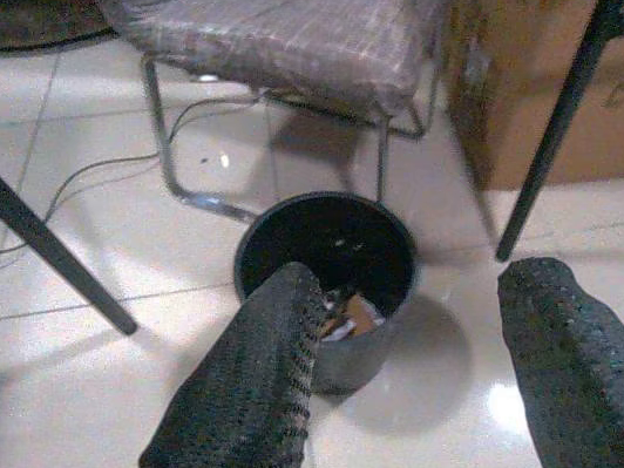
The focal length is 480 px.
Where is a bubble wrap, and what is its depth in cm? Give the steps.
Location: (340, 33)
Edges: (128, 39), (431, 39)
Apparent span = 431 − 128 = 303 px
True span ≈ 42.3 cm
Depth = focal length × true span ÷ apparent span = 480 × 42.3 ÷ 303 = 67.0 cm
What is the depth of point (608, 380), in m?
0.064
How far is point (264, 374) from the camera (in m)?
0.067
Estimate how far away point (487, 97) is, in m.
0.941
